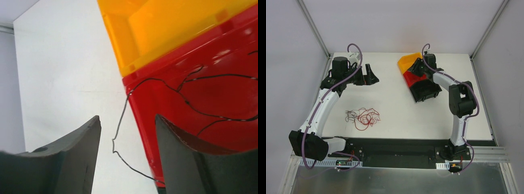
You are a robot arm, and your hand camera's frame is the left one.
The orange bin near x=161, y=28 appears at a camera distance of 22.4 cm.
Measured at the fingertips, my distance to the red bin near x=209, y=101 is 11.0 cm.
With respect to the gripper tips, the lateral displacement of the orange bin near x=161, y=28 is 4.7 cm right.
